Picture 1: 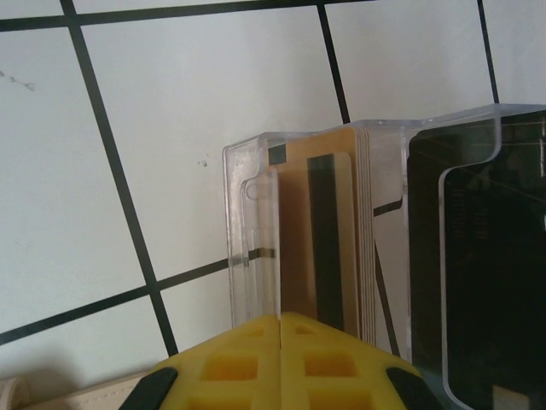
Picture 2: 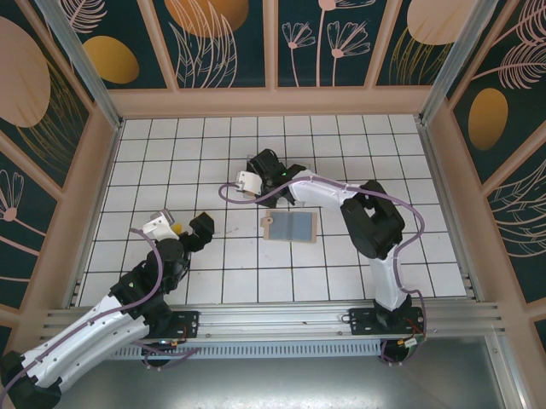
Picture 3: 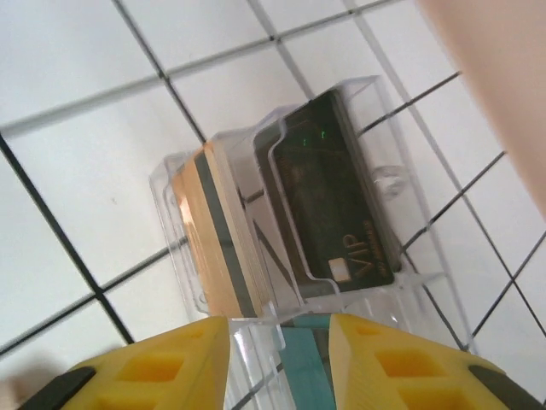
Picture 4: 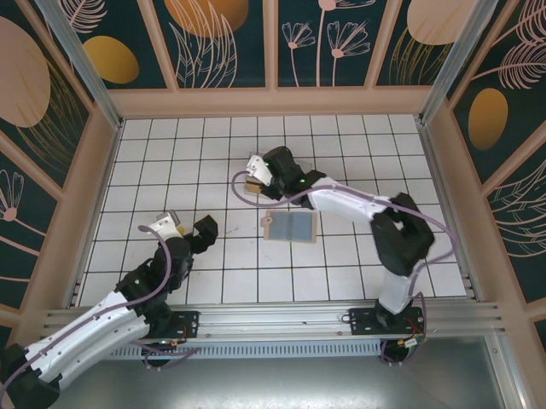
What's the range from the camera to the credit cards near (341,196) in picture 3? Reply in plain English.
Maybe 0.153 meters.
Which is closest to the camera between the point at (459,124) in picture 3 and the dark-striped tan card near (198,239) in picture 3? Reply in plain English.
The dark-striped tan card near (198,239) in picture 3 is in front.
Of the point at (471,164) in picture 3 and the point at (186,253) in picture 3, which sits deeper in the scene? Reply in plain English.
It's the point at (471,164) in picture 3.
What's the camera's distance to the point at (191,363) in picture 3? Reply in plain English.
0.066 meters, roughly.
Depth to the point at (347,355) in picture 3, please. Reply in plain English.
That's 0.073 meters.
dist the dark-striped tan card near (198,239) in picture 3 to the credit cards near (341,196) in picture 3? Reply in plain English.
Close to 0.083 meters.
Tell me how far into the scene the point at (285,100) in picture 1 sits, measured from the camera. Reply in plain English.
Roughly 0.144 meters from the viewpoint.
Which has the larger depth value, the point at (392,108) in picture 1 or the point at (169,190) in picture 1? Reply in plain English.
The point at (392,108) in picture 1 is farther.
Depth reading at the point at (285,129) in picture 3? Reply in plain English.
Approximately 0.168 meters.
